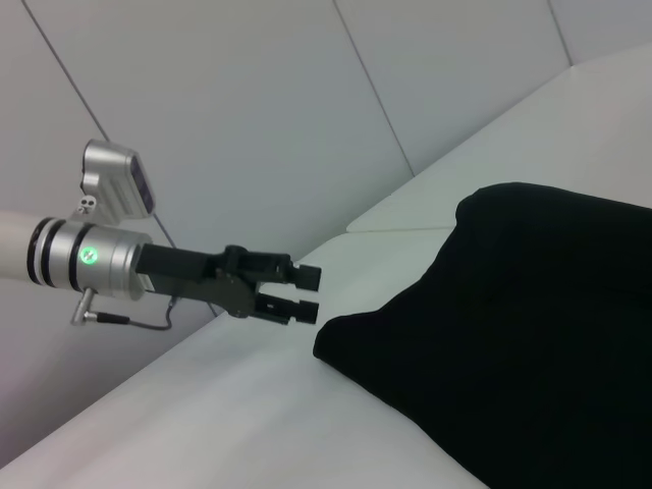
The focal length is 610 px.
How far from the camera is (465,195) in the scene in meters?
0.78

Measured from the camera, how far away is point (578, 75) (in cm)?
106.5

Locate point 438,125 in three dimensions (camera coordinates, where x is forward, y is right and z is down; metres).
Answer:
(1.026, 0.177, -0.200)

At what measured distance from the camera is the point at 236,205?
0.88 m

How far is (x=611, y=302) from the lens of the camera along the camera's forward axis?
1.358ft

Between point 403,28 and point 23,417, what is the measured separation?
77.1cm

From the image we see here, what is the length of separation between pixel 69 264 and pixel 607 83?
31.66 inches

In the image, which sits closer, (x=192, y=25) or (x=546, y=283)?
(x=546, y=283)

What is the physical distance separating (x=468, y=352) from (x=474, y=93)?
716mm

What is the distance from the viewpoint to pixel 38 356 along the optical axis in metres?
0.77

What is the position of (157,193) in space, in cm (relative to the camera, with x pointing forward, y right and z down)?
(82.7, -23.3, -7.1)

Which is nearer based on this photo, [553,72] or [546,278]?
[546,278]

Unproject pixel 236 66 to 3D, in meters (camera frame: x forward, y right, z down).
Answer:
(0.861, -0.132, -0.250)

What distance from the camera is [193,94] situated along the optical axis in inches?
33.00

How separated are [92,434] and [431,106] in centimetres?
69.7

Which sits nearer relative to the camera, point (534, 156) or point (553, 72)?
point (534, 156)

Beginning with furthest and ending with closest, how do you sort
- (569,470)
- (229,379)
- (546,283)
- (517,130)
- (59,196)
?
(517,130) > (59,196) > (229,379) > (546,283) > (569,470)

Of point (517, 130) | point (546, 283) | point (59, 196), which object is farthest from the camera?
point (517, 130)

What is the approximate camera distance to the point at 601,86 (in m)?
0.94

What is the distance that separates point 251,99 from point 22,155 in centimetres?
30.2

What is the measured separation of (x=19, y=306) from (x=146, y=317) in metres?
0.15

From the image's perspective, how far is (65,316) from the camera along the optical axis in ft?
2.58

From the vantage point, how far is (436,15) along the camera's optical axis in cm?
100.2
